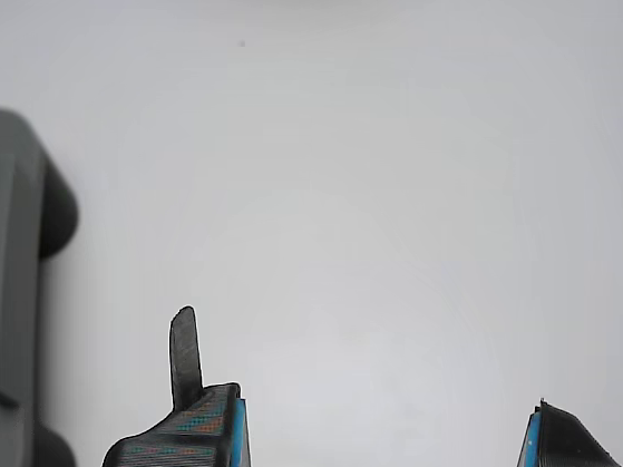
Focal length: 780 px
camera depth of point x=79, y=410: 28.9 cm
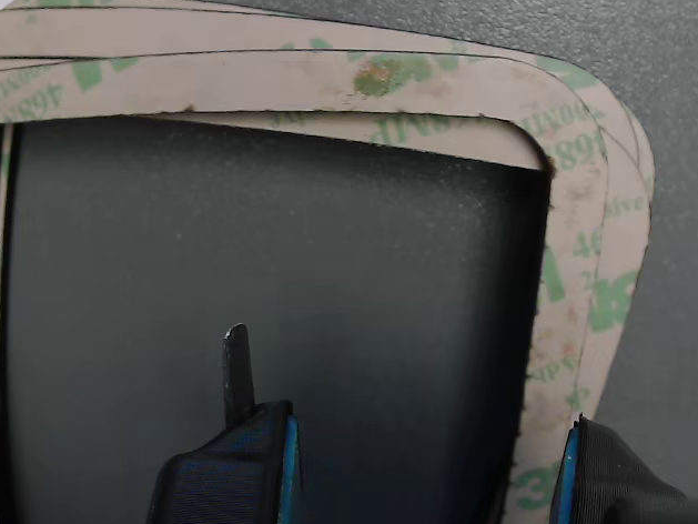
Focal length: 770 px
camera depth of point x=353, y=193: 16.7 cm
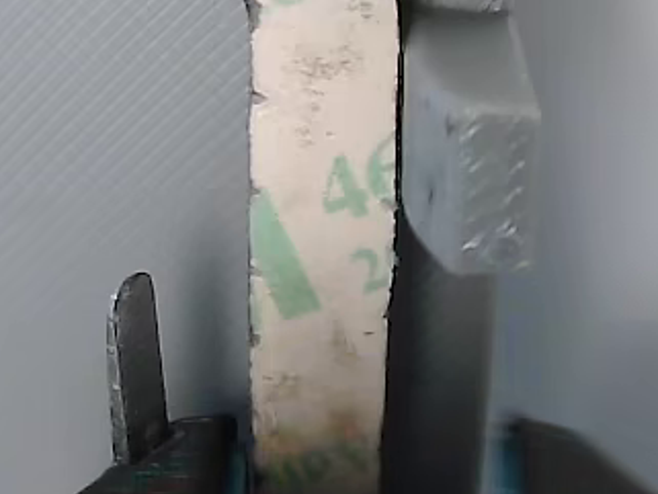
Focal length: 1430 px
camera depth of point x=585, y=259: 17.5 cm
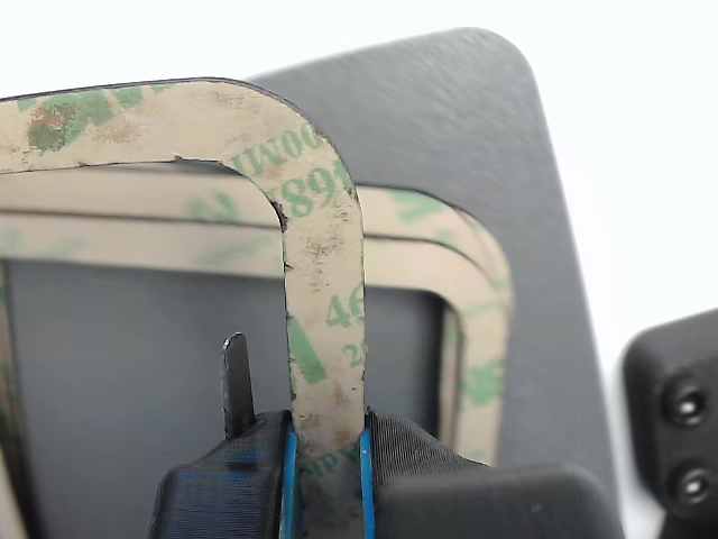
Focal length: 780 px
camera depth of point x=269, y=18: 18.5 cm
